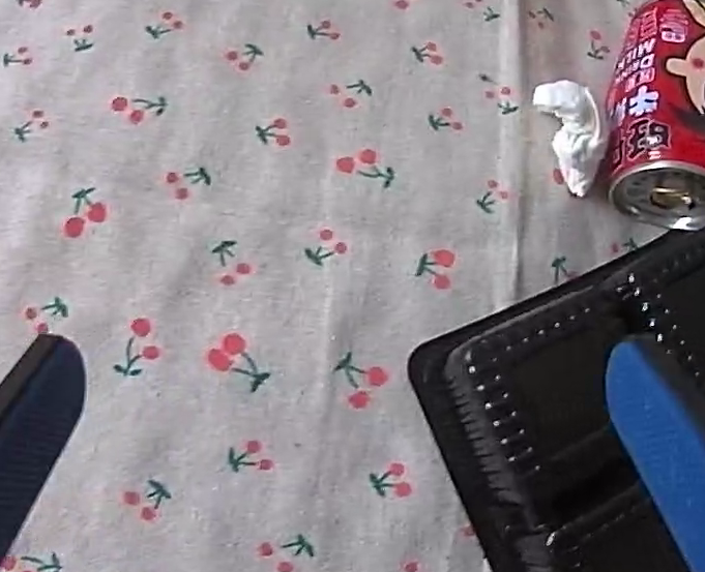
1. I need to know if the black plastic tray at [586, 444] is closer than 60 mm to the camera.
no
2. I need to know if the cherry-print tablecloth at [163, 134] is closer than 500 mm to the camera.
yes
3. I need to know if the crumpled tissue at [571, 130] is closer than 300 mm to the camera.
yes
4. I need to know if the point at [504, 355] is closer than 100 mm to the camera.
no
